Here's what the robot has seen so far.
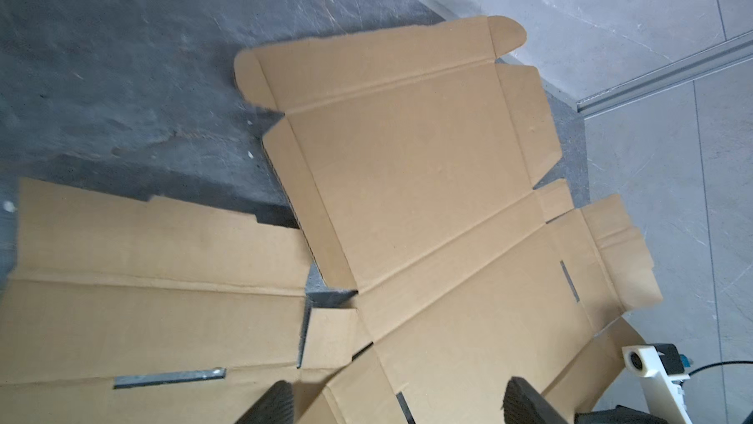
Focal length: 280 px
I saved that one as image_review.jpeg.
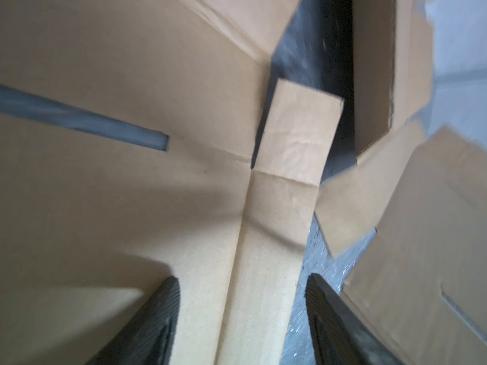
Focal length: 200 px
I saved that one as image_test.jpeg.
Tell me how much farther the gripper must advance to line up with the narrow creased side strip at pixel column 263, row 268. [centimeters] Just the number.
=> 2.5
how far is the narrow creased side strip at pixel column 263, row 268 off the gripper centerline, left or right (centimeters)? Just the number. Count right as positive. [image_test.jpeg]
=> 1.4
